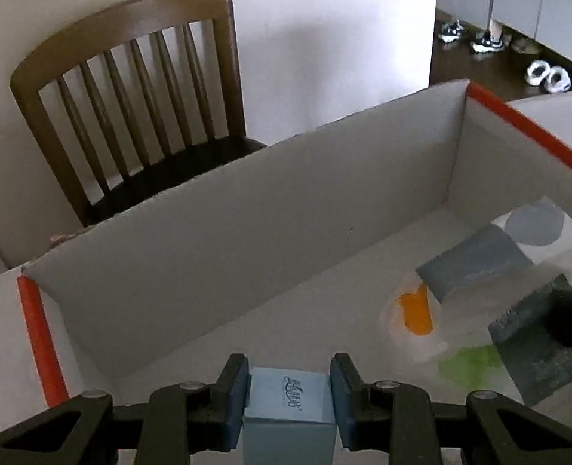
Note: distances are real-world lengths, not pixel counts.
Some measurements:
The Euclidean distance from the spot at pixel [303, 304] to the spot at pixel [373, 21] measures 38.8 in.
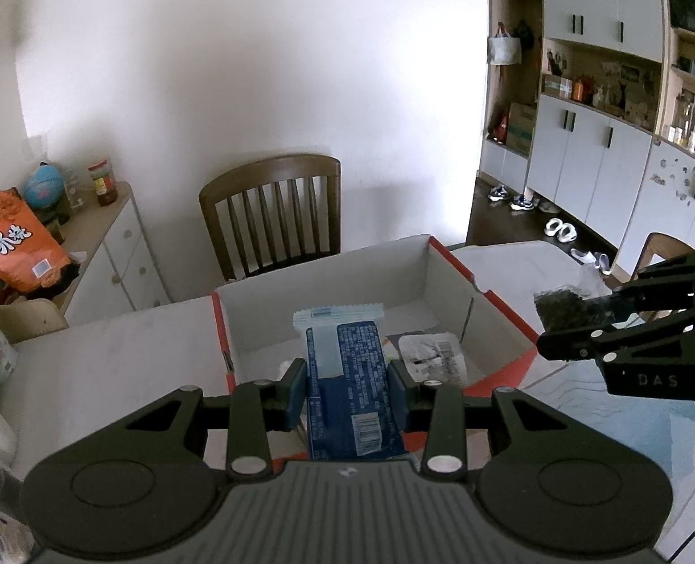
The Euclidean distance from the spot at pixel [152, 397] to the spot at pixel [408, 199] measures 44.8 in.
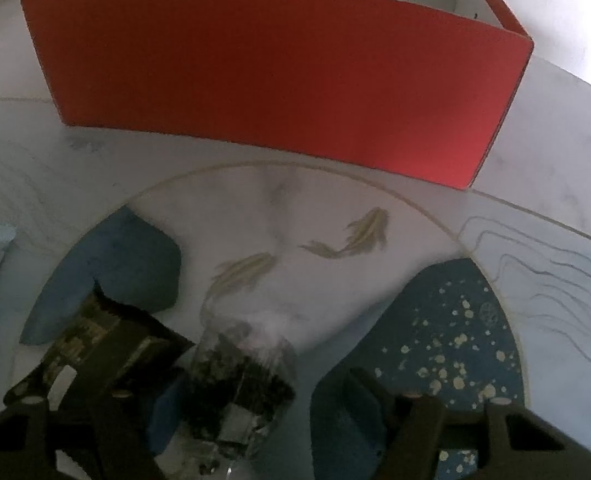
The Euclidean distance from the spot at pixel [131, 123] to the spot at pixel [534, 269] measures 10.6 in.
